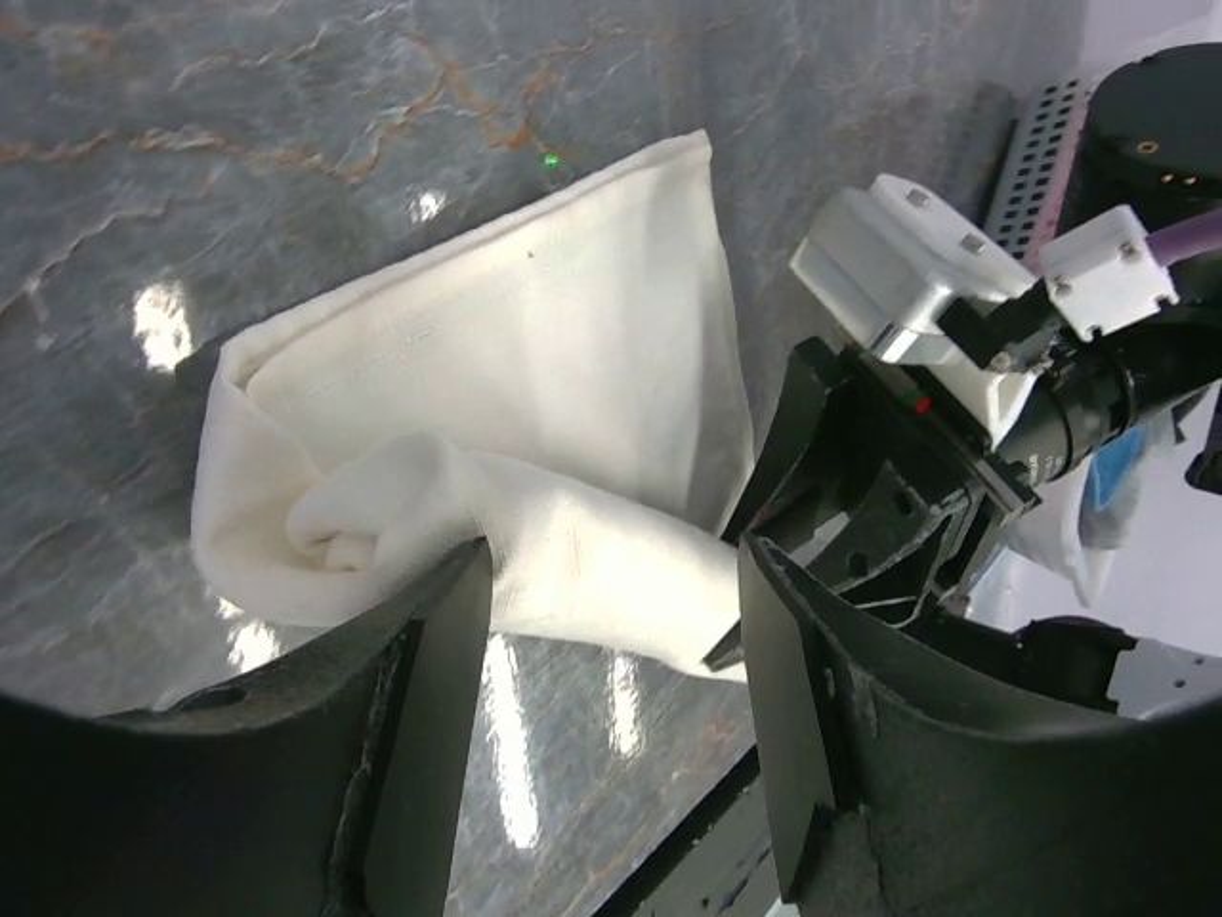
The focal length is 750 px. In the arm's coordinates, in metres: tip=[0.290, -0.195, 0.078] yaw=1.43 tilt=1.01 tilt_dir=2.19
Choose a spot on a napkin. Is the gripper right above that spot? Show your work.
Napkin: pixel (518, 365)
Going straight down, the gripper lands at: (518, 523)
Error right in the image ≈ 0.038 m
Error up in the image ≈ 0.028 m
Image right, in the arm's axes = (cos(yaw), sin(yaw)) = (cos(1.43), sin(1.43)) = (0.140, 0.990)
Image up, in the arm's axes = (-sin(yaw), cos(yaw)) = (-0.990, 0.140)
Move = error right · image right + error up · image up = 0.038 · (0.140, 0.990) + 0.028 · (-0.990, 0.140) = (-0.022, 0.042) m
Goal = tip + move = (0.290, -0.195) + (-0.022, 0.042) = (0.268, -0.153) m
Length of the move = √((-0.022)² + 0.042²) = 0.047 m
Lined up (within 0.02 m)? 0.047 ≥ 0.02, so no
